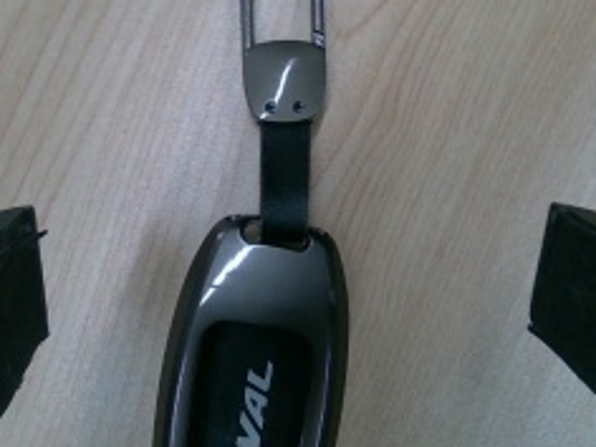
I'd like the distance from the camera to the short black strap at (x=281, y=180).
The depth is 5.2 in.

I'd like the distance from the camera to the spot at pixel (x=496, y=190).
The depth is 5.6 in.

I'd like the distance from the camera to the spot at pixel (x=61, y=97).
The depth is 5.4 in.

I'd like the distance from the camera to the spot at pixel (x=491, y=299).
The depth is 5.6 in.

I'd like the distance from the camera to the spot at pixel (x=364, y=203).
The depth is 5.6 in.

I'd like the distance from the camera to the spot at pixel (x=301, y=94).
The depth is 5.2 in.

